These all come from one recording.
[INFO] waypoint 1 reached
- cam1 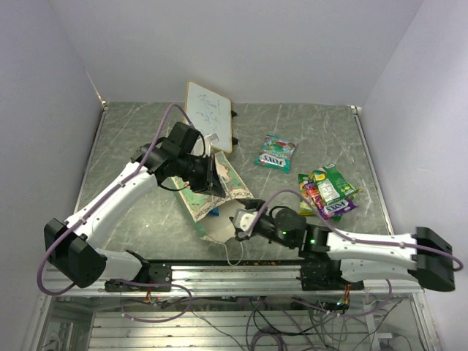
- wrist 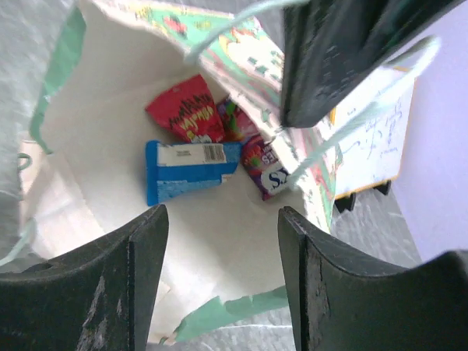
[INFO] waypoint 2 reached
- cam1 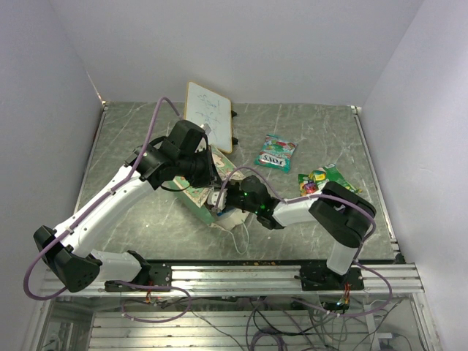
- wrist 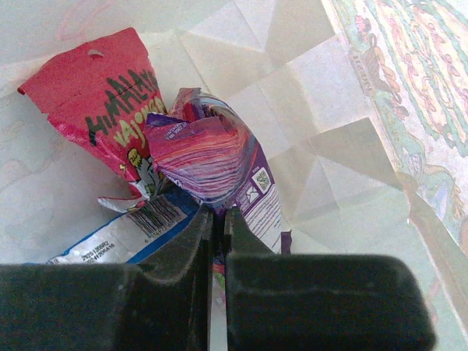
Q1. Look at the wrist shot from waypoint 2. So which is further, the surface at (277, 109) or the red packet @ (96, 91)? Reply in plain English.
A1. The surface at (277, 109) is more distant.

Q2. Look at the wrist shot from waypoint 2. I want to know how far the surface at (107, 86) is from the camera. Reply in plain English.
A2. That's 16.7 centimeters.

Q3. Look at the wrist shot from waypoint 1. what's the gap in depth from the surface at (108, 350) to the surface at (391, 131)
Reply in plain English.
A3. Close to 48.3 centimeters.

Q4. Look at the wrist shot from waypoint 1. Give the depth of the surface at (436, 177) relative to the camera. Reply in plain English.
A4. 60.1 centimeters, roughly.

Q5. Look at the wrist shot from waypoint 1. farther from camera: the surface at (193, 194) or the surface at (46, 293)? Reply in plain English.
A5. The surface at (193, 194) is the farther one.

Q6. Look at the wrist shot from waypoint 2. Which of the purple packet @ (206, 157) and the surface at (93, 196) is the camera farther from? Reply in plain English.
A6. The surface at (93, 196) sits farther back.

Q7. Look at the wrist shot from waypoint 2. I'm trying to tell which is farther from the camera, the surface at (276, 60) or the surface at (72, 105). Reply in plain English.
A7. The surface at (276, 60) is the farther one.

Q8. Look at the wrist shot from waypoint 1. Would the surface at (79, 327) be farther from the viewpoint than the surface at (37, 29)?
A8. no

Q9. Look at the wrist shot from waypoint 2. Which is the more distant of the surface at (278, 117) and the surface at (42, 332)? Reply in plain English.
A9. The surface at (278, 117) is further away.

